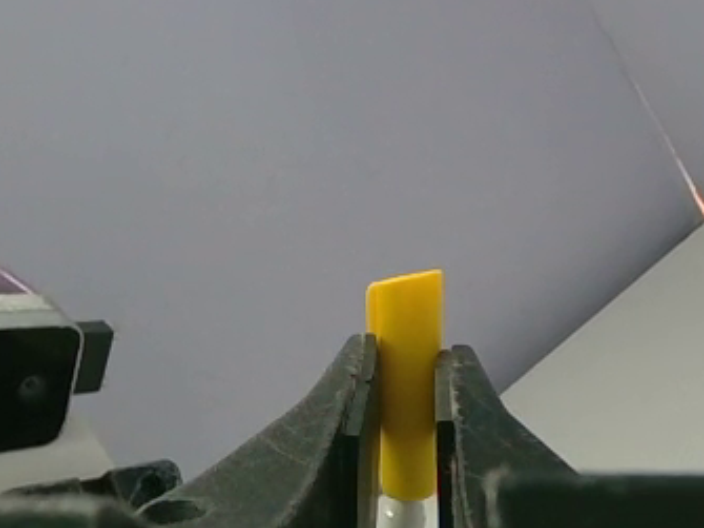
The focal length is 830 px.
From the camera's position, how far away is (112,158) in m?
0.746

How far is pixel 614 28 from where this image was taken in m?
0.881

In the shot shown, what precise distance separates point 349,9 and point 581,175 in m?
0.308

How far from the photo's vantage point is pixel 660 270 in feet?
2.758

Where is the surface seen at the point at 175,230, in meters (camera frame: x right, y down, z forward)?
(-0.157, -0.030, 0.767)

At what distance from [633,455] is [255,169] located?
1.380 ft

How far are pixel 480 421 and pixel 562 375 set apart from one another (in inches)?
27.83

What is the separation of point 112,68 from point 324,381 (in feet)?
2.219

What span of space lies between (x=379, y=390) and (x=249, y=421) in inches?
26.82

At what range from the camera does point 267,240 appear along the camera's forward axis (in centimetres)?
79.3

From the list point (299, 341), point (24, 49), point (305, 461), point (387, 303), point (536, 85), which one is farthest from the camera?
point (536, 85)

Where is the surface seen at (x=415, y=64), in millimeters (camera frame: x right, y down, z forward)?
(64, -200, 826)

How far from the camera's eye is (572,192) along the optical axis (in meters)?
0.891

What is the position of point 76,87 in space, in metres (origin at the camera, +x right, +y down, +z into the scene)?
(-0.233, -0.151, 0.733)

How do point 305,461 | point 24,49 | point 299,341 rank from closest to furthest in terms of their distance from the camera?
1. point 305,461
2. point 24,49
3. point 299,341

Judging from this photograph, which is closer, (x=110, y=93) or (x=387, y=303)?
(x=387, y=303)

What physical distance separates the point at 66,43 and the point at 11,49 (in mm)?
43

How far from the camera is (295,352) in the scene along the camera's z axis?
2.654 feet

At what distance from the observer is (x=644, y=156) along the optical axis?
91.7cm

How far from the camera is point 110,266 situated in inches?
29.62

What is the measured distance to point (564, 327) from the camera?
899 millimetres

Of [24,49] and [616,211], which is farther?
[616,211]
